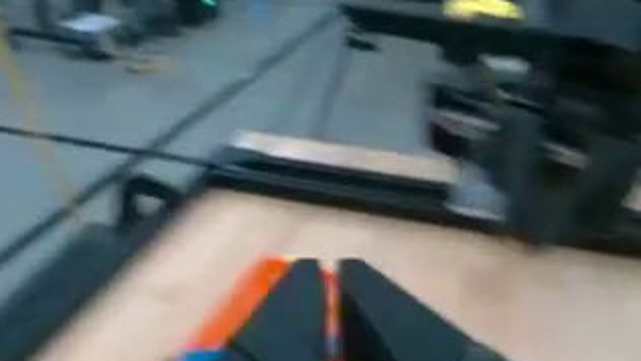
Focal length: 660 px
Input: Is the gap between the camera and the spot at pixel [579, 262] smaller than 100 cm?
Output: yes
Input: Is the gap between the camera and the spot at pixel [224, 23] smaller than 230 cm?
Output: no
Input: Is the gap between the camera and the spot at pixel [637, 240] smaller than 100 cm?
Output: yes
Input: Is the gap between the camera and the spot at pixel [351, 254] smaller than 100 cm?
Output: yes
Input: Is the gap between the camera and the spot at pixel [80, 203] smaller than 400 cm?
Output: yes
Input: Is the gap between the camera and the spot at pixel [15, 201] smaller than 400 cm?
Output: yes
